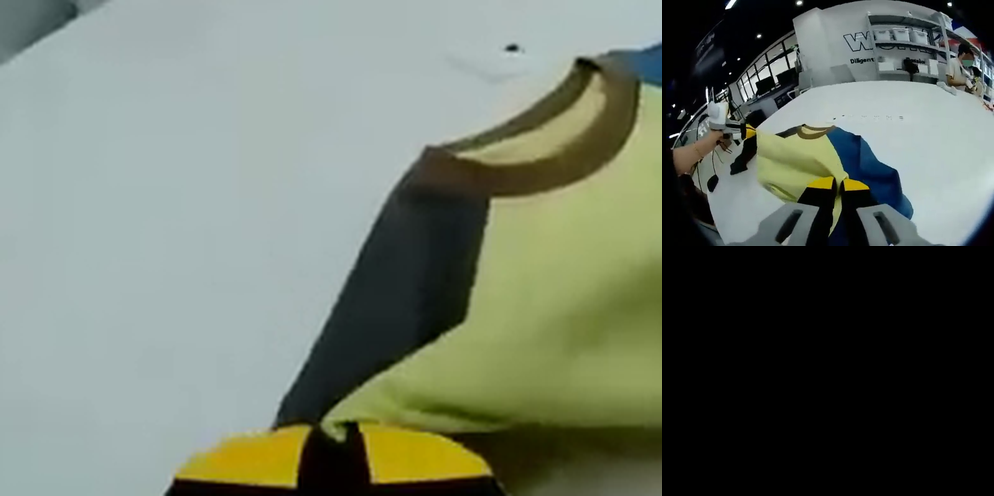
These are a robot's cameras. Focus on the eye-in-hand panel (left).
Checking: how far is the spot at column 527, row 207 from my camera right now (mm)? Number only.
233
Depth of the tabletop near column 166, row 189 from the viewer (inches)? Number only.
12.8
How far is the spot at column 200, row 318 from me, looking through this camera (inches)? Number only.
9.8
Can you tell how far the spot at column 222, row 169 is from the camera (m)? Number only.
0.323
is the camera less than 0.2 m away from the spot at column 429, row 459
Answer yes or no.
yes
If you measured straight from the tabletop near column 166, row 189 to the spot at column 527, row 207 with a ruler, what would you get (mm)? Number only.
214
